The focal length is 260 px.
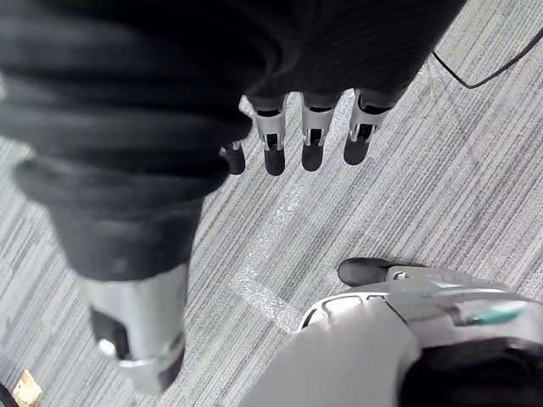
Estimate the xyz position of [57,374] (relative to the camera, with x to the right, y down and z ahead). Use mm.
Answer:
(-572, 444, 694)

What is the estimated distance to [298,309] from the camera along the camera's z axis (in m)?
0.566

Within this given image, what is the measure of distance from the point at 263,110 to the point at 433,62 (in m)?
0.602

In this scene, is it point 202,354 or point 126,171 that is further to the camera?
point 202,354

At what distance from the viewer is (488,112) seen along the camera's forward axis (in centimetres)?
51.2

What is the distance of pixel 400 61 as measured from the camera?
0.073 meters

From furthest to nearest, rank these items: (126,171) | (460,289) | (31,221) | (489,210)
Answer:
1. (31,221)
2. (489,210)
3. (460,289)
4. (126,171)

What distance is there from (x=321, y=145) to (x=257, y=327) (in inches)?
20.34

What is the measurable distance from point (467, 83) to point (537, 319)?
1.901 feet

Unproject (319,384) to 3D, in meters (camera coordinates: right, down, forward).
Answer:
(0.020, 0.061, 0.091)

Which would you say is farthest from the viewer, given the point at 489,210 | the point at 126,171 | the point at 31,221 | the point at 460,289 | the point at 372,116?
the point at 31,221

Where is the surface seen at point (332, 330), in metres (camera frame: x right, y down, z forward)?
(0.032, 0.055, 0.121)

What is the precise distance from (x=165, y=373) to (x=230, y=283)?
1.790ft

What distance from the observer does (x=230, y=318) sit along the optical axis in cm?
59.9

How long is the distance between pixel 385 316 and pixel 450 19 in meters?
0.118

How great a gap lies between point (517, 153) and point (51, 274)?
1.155 meters

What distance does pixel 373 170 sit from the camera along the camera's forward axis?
1.800ft

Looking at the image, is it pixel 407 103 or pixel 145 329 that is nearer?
pixel 145 329

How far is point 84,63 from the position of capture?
0.040m

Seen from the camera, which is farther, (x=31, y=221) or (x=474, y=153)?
(x=31, y=221)

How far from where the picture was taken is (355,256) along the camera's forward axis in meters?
0.546

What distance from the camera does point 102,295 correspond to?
0.060 meters

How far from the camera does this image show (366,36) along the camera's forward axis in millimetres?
63
